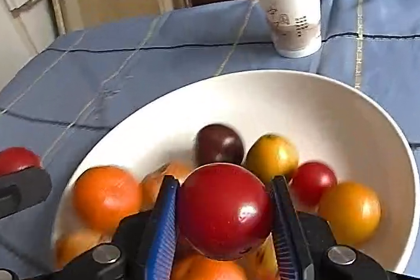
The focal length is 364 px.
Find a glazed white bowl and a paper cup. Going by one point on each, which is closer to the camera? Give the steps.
Glazed white bowl: pixel (376, 130), depth ≈ 24.1 cm
Paper cup: pixel (289, 12), depth ≈ 35.6 cm
Compare the depths: 24.1 < 35.6
Answer: glazed white bowl
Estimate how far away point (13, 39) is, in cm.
134.4
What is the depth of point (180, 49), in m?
0.48
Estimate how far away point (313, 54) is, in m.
0.39
